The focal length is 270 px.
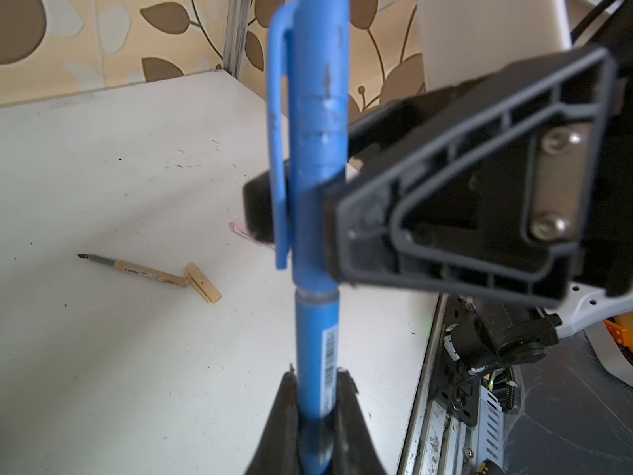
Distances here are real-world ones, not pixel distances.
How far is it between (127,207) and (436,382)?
488 millimetres

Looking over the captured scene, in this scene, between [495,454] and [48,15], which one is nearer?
[495,454]

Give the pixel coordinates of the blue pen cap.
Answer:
(315,143)

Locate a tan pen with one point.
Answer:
[143, 273]

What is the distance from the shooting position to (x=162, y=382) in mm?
268

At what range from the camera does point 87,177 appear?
370mm

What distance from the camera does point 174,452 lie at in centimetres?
24.2

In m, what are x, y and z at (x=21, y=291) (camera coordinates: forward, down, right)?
(0.268, 0.051, -0.301)

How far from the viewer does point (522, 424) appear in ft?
1.28

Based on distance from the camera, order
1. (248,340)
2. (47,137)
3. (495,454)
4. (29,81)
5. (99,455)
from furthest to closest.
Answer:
1. (29,81)
2. (47,137)
3. (495,454)
4. (248,340)
5. (99,455)

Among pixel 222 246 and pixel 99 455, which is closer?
pixel 99 455

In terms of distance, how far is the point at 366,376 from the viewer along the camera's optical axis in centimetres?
35.0

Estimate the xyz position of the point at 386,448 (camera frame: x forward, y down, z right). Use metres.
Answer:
(0.310, 0.230, 0.082)

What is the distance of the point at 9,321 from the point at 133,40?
506 mm

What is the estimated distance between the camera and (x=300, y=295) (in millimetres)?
60

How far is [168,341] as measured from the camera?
11.43 inches

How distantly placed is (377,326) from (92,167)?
473 mm

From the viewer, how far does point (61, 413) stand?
0.23 meters

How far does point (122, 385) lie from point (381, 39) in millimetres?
679
